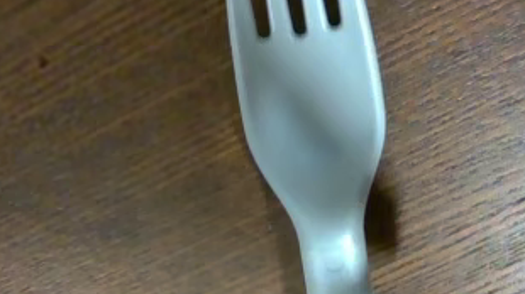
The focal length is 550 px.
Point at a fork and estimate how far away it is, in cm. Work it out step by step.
Location: (307, 76)
Edge pixels: (263, 173), (380, 152)
Span in the image = √((380 - 263)² + (173 - 152)²) = 119 px
Actual span ≈ 2.2 cm
Depth = focal length · actual span / span in the image = 550 · 2.2 / 119 = 10.2 cm
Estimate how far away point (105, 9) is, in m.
0.100
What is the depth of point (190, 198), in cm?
11.1
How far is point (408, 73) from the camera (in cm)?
10.2
